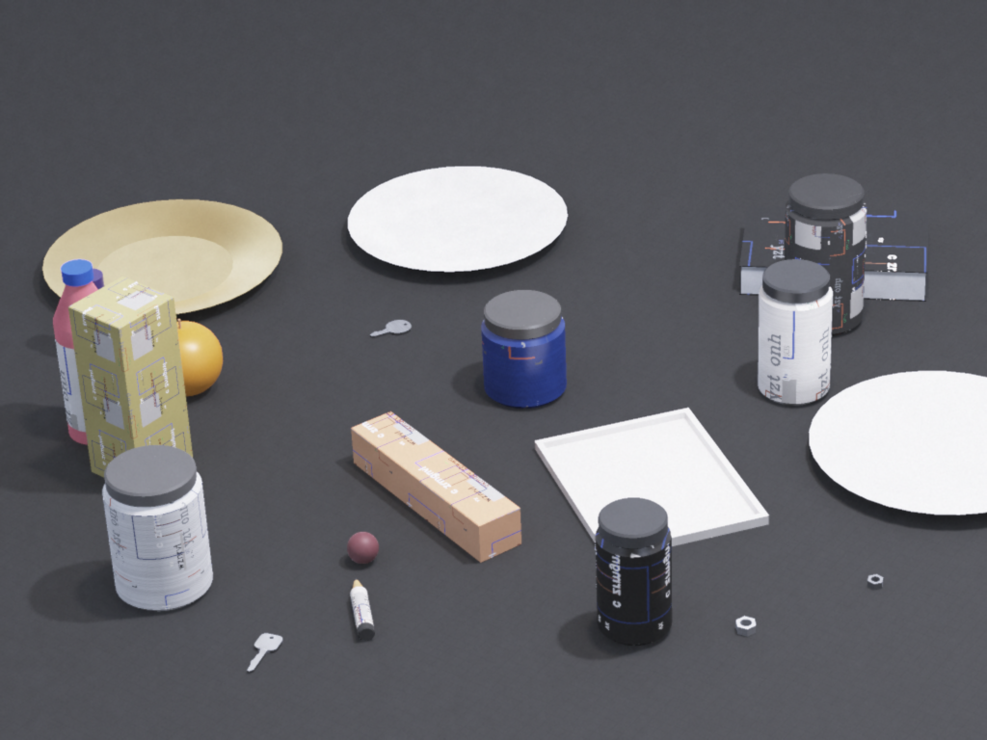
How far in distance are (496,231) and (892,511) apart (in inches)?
26.32

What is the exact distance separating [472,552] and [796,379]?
1.295 feet

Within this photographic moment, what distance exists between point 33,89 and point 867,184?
41.44 inches

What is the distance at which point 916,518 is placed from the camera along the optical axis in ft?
8.121

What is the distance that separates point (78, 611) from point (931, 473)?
80.5cm

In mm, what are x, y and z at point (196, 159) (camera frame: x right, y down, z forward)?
(-350, -248, 3158)

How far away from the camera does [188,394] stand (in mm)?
2689

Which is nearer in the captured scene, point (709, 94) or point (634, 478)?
point (634, 478)

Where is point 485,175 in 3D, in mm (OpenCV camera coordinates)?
(-9, -221, 3057)

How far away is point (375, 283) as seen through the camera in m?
2.889

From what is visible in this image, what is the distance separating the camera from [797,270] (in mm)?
2612

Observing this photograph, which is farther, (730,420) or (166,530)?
(730,420)

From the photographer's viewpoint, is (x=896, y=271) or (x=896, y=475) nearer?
(x=896, y=475)

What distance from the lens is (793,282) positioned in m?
2.591

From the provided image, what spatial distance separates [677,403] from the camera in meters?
2.661

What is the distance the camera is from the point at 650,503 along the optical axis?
230.5 centimetres

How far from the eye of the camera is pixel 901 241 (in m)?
2.850
